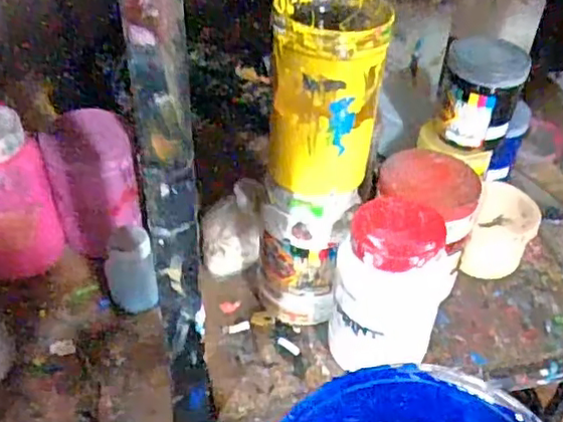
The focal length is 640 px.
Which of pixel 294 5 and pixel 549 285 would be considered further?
pixel 549 285

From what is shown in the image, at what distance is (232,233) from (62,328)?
193 millimetres

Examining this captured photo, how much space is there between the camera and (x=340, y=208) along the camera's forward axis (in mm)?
574

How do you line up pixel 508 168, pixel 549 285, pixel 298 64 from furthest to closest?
pixel 508 168
pixel 549 285
pixel 298 64

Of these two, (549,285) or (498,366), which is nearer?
(498,366)

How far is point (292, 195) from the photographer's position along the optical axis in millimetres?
567

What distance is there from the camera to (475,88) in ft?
2.283

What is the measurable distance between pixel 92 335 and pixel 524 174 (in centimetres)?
59.3

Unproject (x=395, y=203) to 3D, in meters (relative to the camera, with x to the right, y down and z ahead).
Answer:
(0.104, -0.007, 0.581)

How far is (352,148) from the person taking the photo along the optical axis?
544 millimetres

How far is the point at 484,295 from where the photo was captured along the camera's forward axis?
69.6cm

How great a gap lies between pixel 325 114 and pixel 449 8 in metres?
0.431

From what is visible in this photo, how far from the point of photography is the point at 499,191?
0.728 metres

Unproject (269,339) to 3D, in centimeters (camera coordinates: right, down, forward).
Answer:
(-1.2, 13.1, 65.1)

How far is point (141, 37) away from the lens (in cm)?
32.2

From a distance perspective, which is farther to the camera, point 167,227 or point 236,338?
point 236,338

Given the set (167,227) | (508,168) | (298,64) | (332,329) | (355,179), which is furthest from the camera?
(508,168)

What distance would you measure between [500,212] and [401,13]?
313 mm

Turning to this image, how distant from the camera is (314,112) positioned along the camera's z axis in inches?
20.03

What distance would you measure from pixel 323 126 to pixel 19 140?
11.84 inches

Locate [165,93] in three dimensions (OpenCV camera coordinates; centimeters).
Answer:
(-5.9, -6.0, 34.1)

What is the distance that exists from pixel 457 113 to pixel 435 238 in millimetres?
222

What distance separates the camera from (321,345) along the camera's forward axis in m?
0.636
